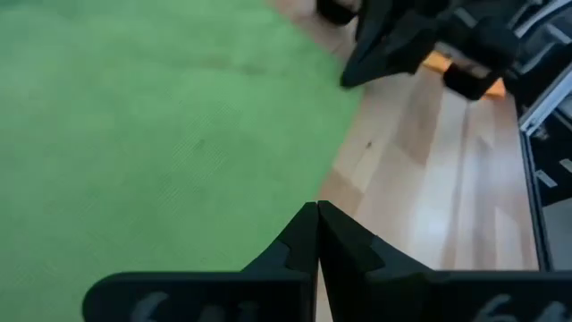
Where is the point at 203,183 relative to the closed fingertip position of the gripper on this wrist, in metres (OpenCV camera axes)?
(-0.054, -0.009, 0.040)

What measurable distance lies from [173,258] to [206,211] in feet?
0.088

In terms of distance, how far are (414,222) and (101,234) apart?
19.6 centimetres

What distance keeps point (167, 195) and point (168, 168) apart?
0.015 meters

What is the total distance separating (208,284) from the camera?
34 mm

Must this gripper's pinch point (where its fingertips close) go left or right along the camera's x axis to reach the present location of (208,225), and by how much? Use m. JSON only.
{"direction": "left", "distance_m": 0.049}

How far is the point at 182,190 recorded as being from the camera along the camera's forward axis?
14.2 centimetres

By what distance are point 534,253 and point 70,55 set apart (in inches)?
15.57

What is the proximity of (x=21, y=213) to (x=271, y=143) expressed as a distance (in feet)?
0.406

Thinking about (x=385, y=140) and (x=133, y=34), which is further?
(x=385, y=140)

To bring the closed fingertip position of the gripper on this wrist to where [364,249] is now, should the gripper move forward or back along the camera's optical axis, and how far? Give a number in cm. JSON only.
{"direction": "back", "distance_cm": 4.2}

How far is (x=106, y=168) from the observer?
0.131 metres

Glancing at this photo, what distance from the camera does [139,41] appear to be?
178 millimetres

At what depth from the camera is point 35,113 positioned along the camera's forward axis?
0.423ft

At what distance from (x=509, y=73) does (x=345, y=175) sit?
1.588 ft

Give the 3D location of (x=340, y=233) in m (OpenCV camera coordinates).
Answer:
(0.014, 0.018, 0.077)

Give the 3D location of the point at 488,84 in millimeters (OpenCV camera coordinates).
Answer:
(174, -69, 250)

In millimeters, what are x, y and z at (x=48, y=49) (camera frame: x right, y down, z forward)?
(-123, -59, 147)

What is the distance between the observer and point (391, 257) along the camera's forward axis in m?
0.063

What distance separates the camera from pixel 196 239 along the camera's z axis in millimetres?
134

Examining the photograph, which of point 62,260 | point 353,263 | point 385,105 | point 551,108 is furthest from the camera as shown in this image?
point 551,108

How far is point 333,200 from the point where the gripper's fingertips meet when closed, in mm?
80

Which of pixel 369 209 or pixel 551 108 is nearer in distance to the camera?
pixel 369 209

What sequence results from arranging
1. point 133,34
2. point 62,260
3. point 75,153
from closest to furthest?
1. point 62,260
2. point 75,153
3. point 133,34

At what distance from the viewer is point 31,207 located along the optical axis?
0.111m

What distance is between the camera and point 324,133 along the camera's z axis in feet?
0.710

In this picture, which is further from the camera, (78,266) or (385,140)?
(385,140)
